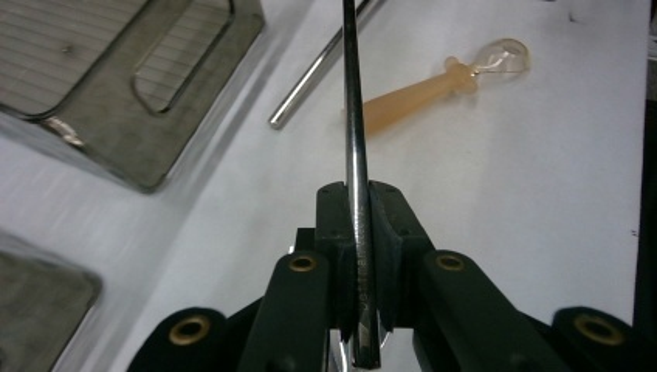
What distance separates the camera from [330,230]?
80mm

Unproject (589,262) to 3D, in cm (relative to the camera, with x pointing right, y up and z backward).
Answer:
(12.6, -3.7, -16.1)

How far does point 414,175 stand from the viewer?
18.6 centimetres

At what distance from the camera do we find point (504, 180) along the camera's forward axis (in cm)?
18.1

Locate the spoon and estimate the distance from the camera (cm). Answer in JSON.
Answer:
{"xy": [434, 86], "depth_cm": 19.6}

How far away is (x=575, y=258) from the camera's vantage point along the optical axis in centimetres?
16.2

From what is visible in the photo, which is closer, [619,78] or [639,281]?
[639,281]

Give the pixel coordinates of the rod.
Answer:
(352, 117)

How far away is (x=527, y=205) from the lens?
175 millimetres

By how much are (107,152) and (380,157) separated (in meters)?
0.137

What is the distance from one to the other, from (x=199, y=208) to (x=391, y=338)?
0.121 metres

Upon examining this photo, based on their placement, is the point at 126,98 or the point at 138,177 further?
the point at 138,177

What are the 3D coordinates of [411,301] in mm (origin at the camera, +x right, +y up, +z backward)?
(18, -25, -73)

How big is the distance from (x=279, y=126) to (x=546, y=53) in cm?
17.7

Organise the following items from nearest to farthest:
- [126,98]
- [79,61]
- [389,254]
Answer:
[389,254] → [126,98] → [79,61]

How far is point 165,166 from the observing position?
19.2 cm

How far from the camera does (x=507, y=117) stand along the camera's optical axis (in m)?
0.197

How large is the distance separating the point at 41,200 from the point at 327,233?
0.207 meters

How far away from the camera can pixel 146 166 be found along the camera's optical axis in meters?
0.179
